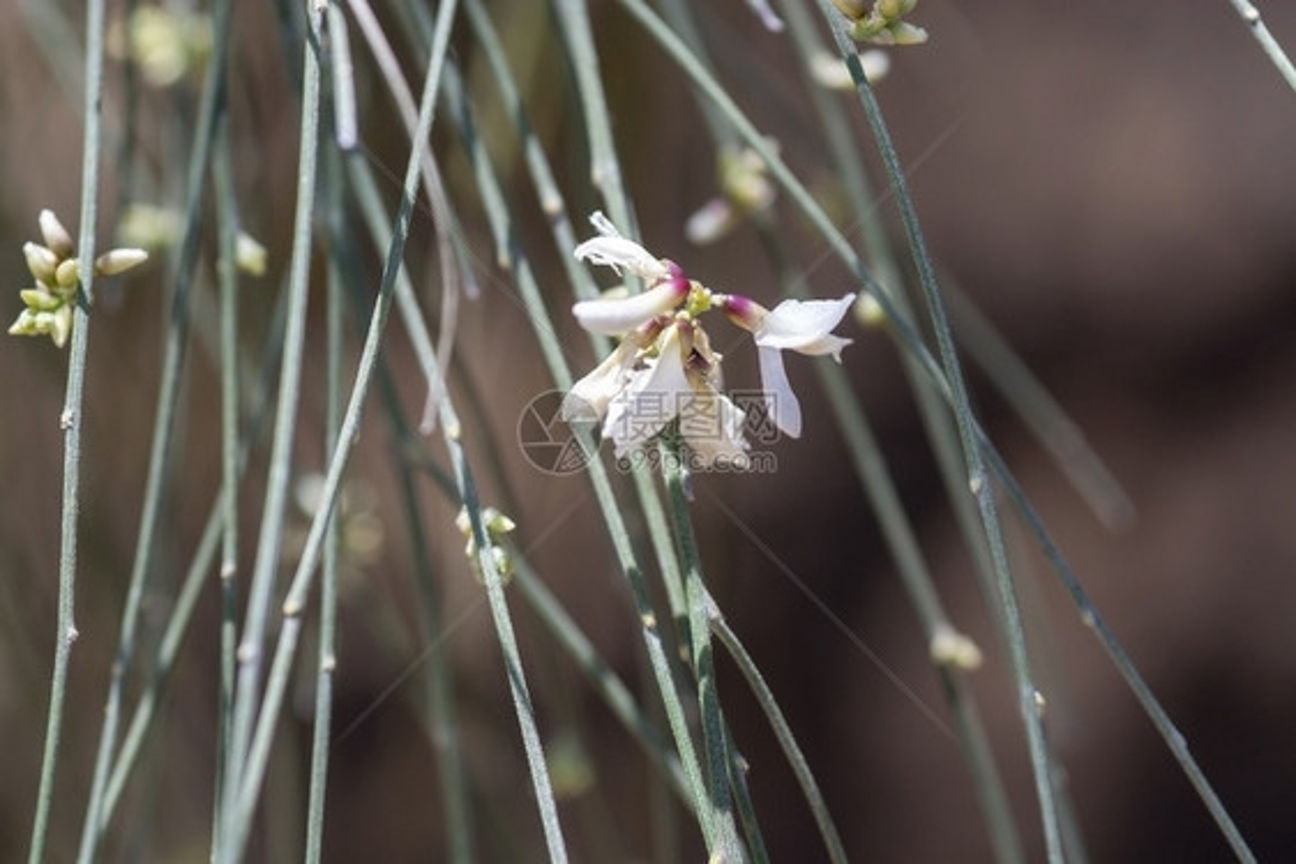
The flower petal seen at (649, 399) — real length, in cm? 1.2 cm
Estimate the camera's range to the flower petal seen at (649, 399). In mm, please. 200 mm
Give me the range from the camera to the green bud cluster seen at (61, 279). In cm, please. 21.9 cm
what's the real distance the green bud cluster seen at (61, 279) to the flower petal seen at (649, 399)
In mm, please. 61 mm
